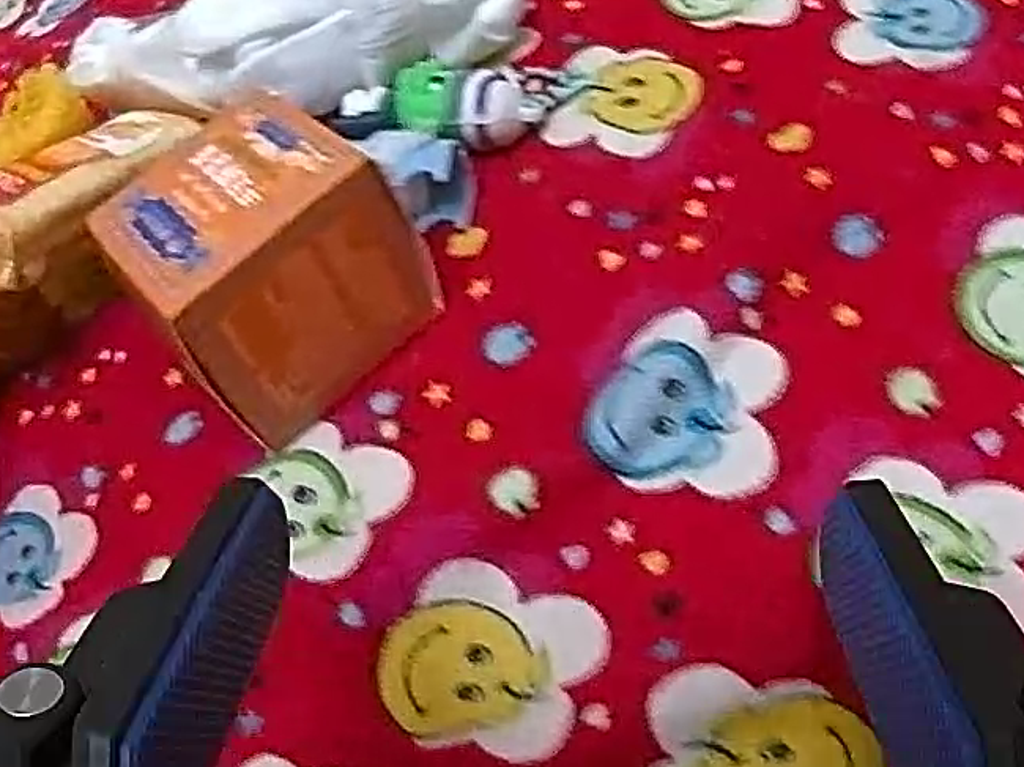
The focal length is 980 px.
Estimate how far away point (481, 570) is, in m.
0.160
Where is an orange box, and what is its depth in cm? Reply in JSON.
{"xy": [265, 240], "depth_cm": 16.2}
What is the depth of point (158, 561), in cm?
17.2
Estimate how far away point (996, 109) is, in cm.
19.7
